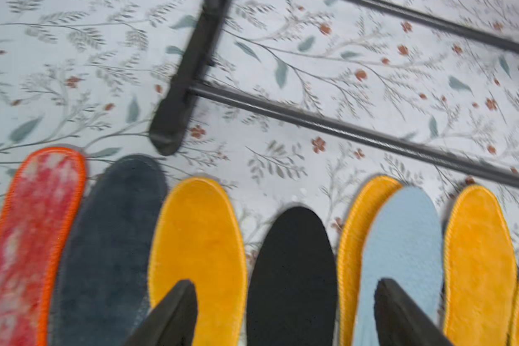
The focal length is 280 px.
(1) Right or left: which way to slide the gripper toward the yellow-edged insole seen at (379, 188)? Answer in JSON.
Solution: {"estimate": "right"}
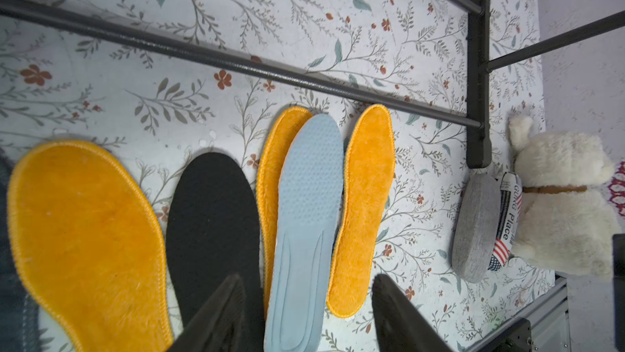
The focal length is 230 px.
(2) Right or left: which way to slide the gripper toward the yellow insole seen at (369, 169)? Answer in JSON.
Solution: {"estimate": "right"}
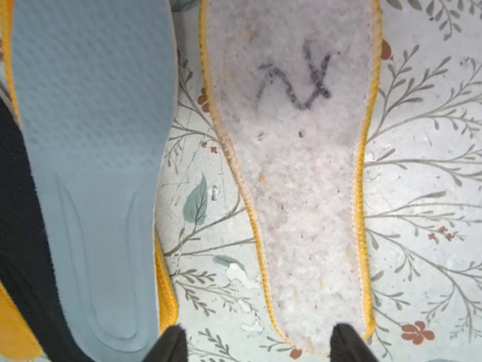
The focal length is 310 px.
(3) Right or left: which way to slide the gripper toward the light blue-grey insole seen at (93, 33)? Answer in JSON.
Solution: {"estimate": "left"}
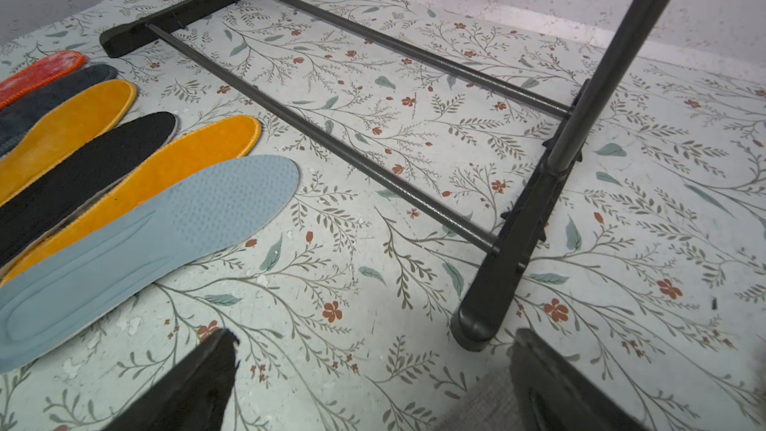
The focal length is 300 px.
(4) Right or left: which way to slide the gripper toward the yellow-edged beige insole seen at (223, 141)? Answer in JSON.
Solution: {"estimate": "left"}
